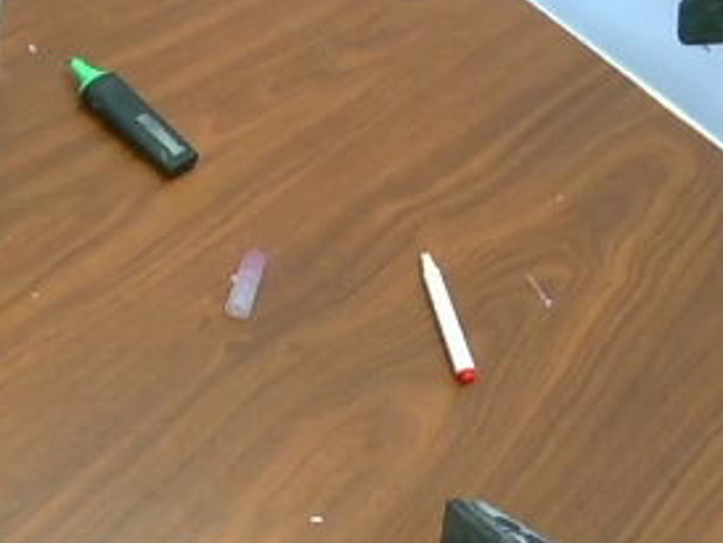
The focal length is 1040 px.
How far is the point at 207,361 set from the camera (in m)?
0.51

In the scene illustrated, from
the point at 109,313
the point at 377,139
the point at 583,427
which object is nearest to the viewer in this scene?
the point at 109,313

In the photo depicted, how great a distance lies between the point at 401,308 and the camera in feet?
1.88

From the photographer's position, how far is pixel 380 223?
0.61 m

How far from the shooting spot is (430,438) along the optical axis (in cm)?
52.4

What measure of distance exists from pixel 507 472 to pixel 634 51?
433mm

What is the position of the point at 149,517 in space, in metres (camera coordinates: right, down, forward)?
(-0.093, 0.109, 0.444)

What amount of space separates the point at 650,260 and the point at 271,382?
0.892ft

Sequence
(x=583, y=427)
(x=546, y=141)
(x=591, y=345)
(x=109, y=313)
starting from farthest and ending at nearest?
(x=546, y=141) → (x=591, y=345) → (x=583, y=427) → (x=109, y=313)

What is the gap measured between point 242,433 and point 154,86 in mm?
237

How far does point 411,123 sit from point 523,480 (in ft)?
0.81

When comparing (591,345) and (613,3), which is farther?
(613,3)

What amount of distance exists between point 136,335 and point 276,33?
0.27 meters

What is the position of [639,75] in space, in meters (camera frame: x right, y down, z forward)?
(0.209, -0.148, 0.847)

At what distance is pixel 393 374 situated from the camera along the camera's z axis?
1.776 ft

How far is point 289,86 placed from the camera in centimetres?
65.5

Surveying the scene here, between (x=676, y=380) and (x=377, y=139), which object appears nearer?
(x=676, y=380)

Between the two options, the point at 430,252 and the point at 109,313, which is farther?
the point at 430,252

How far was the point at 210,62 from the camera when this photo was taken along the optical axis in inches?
25.44

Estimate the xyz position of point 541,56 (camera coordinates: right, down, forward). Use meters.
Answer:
(0.122, -0.148, 0.762)

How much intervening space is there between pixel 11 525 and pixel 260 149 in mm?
278

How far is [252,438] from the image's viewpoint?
0.49m

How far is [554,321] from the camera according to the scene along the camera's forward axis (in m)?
0.60
